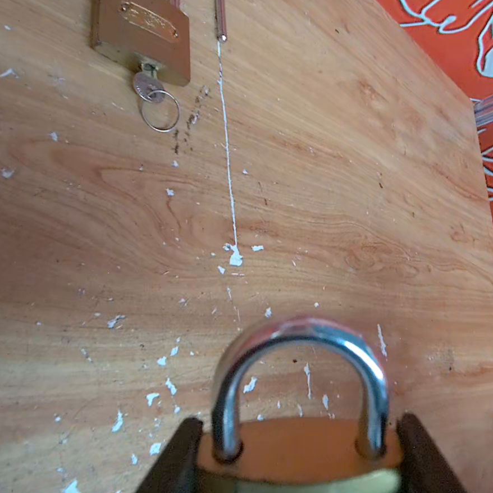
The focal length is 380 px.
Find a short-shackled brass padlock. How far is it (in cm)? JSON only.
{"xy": [296, 480], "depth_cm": 7.1}
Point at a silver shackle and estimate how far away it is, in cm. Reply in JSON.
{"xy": [318, 330], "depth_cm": 7.6}
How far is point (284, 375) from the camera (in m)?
0.261
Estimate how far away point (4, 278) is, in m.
0.164
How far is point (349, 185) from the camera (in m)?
0.370
